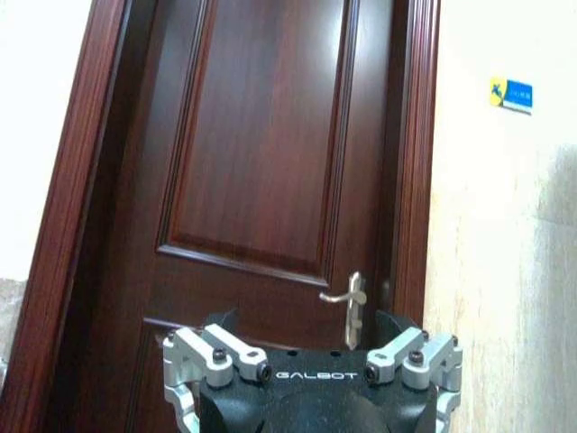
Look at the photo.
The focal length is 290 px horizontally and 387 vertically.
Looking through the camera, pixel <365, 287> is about 76.1cm away.
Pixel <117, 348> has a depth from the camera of 69.4cm.
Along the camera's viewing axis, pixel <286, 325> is 73.8cm out.
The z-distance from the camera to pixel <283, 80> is 83.0cm.
